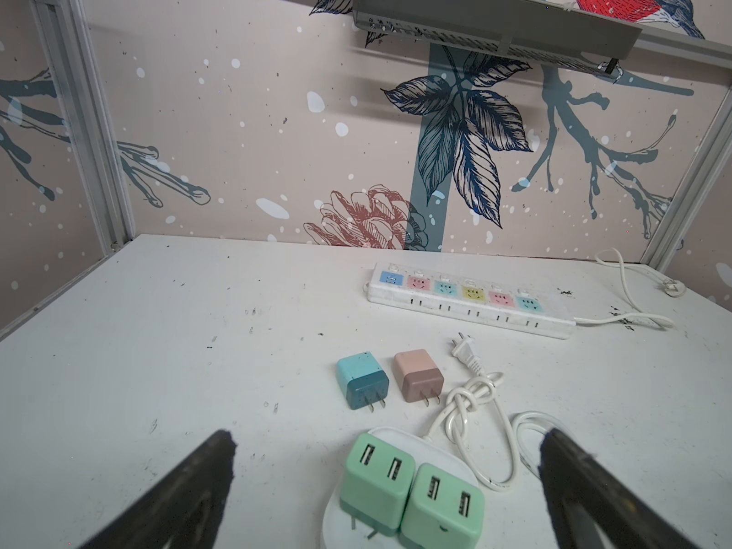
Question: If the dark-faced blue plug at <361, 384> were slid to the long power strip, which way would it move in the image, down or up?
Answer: Up

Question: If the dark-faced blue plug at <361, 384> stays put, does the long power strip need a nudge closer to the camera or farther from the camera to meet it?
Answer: Closer

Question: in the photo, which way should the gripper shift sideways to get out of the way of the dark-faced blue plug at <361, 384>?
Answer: Right

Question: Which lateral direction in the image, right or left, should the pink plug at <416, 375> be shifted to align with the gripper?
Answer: Left

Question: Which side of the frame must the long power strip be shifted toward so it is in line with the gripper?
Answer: Left

